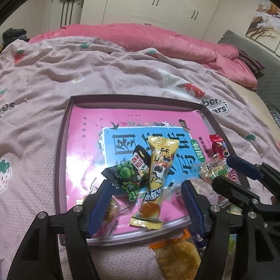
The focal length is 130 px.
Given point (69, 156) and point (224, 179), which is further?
point (69, 156)

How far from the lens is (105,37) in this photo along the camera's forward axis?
0.42 m

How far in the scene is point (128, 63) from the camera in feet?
1.15

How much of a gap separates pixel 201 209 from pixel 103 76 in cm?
33.2

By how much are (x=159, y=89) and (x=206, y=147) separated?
190mm

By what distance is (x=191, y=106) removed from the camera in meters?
0.29

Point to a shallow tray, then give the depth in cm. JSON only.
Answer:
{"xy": [60, 155], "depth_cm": 14.9}

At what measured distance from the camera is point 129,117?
9.71 inches

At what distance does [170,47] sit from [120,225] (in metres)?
0.73

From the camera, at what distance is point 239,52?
98.2cm

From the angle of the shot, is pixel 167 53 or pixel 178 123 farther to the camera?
pixel 167 53

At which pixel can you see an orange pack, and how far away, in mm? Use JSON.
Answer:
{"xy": [177, 252], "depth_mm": 104}

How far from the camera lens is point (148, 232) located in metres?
0.13

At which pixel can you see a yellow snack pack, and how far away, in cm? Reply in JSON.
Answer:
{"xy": [156, 178], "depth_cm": 14.0}

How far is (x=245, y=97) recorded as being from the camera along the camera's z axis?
2.109 ft

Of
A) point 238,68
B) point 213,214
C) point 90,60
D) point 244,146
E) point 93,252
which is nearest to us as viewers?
point 213,214

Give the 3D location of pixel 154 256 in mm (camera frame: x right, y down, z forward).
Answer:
(16, 141, 115)

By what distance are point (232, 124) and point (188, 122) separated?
14.7 centimetres

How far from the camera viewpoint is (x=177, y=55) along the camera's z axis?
1.942ft

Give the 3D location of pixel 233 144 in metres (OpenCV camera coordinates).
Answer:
(0.236, 0.007, 0.276)

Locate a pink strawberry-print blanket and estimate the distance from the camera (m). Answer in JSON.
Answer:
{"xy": [42, 85], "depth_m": 0.231}
